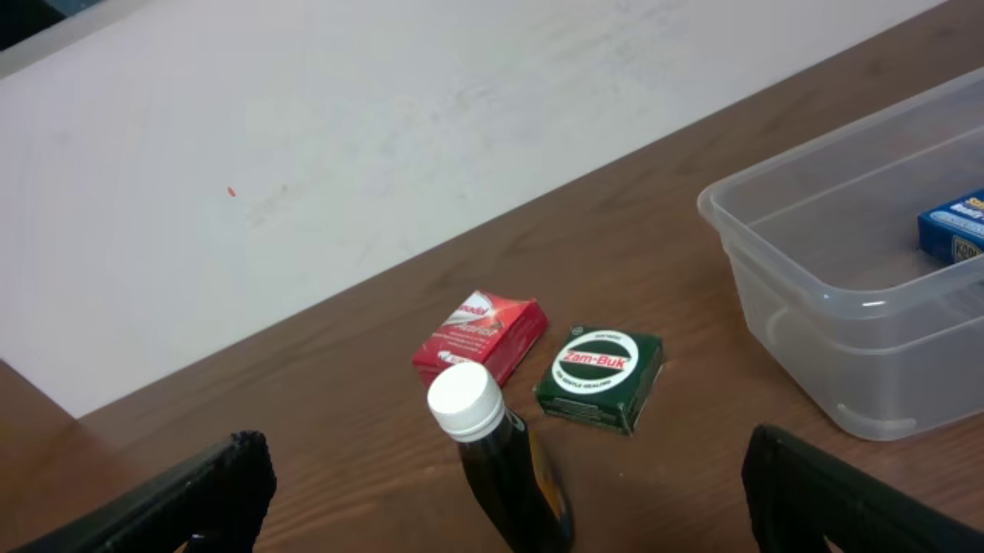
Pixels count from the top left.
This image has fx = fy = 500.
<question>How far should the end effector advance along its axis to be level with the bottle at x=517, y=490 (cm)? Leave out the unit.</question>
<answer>8.8</answer>
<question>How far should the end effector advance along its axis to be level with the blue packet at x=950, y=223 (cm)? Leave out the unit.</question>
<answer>19.6</answer>
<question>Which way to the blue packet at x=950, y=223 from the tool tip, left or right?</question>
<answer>right</answer>
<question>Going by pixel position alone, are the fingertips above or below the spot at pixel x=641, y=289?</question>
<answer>below</answer>
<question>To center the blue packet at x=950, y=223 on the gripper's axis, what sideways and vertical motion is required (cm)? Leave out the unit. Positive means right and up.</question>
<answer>(25.9, -2.4)</answer>
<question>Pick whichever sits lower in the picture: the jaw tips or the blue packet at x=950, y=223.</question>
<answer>the jaw tips</answer>
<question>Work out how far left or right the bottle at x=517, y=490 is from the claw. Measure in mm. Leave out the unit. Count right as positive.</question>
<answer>11</answer>
